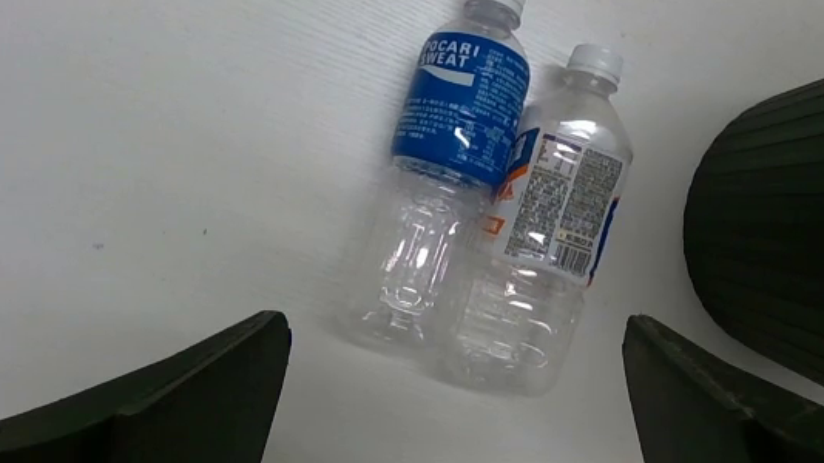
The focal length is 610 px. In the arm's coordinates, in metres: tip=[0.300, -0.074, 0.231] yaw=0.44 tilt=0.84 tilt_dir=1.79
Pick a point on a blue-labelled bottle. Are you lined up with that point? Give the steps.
Blue-labelled bottle: at (457, 128)
Where the gripper would land, going straight down: (381, 261)
Error right in the image ≈ 0.032 m
Error up in the image ≈ 0.071 m
Image right, in the arm's axes = (cos(yaw), sin(yaw)) = (cos(0.44), sin(0.44)) = (0.905, 0.426)
Image up, in the arm's axes = (-sin(yaw), cos(yaw)) = (-0.426, 0.905)
Move = error right · image right + error up · image up = 0.032 · (0.905, 0.426) + 0.071 · (-0.426, 0.905) = (-0.001, 0.078) m
Goal = tip + move = (0.300, -0.074) + (-0.001, 0.078) = (0.299, 0.004) m
Length of the move = √((-0.001)² + 0.078²) = 0.078 m
Lined up (within 0.02 m)? 0.078 ≥ 0.02, so no
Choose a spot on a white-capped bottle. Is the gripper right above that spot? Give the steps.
White-capped bottle: at (514, 298)
Where the gripper would land, going straight down: (381, 261)
Error right in the image ≈ 0.083 m
Error up in the image ≈ -0.024 m
Image right, in the arm's axes = (cos(yaw), sin(yaw)) = (cos(0.44), sin(0.44)) = (0.905, 0.426)
Image up, in the arm's axes = (-sin(yaw), cos(yaw)) = (-0.426, 0.905)
Move = error right · image right + error up · image up = 0.083 · (0.905, 0.426) + (-0.024) · (-0.426, 0.905) = (0.085, 0.014) m
Goal = tip + move = (0.300, -0.074) + (0.085, 0.014) = (0.385, -0.060) m
Length of the move = √(0.085² + 0.014²) = 0.086 m
Lined up (within 0.02 m)? 0.086 ≥ 0.02, so no
